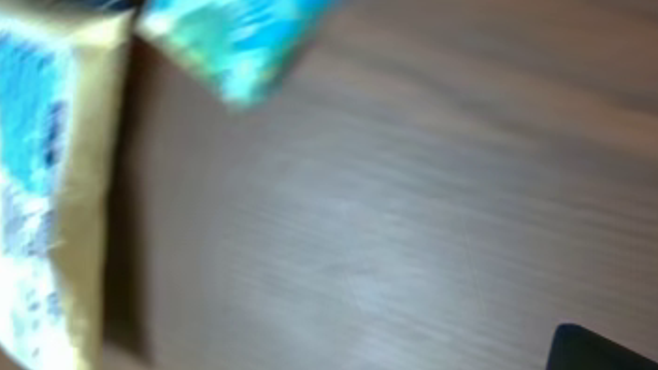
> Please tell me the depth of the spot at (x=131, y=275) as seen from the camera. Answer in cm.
30.0
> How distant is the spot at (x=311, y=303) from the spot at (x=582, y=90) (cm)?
13.5
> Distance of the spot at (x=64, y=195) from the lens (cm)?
23.0
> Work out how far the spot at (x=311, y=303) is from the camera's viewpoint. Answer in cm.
26.9
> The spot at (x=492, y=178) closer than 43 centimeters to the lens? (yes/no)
yes
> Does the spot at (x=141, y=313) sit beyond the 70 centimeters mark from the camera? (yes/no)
no
